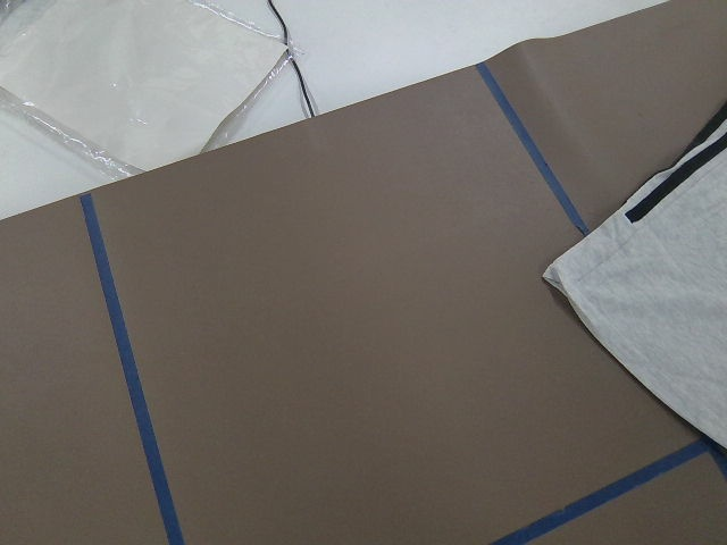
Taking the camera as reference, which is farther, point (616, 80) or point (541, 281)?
point (616, 80)

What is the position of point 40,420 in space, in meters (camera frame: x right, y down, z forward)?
(-0.251, 0.112, 0.407)

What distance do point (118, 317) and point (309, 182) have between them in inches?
7.92

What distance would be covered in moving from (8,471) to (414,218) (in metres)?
0.379

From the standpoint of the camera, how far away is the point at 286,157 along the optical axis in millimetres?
496

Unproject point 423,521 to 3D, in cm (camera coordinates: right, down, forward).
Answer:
(4.3, 18.1, 38.9)

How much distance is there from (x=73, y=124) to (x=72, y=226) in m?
0.216

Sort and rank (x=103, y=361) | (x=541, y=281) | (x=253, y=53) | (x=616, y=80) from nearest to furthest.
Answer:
(x=103, y=361) → (x=541, y=281) → (x=616, y=80) → (x=253, y=53)

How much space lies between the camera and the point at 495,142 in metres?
0.507

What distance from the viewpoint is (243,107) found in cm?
63.6

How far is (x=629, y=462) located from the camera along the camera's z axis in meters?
0.406

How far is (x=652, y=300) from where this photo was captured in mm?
452

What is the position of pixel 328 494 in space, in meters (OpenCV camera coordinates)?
(-0.026, 0.163, 0.394)

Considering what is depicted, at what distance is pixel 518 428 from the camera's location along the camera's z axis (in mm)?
414

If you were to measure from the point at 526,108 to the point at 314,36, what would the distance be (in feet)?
1.015

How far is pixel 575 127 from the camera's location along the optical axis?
0.515 m

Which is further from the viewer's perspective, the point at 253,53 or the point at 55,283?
the point at 253,53

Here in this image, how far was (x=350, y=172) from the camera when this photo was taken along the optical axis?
0.492 metres

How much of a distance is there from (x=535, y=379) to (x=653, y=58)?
37.2 cm

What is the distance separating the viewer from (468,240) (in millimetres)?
471

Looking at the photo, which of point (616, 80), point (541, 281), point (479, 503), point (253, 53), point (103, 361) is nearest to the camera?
point (479, 503)

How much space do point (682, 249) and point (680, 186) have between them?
0.210 feet

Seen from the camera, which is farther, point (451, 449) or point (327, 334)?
point (327, 334)
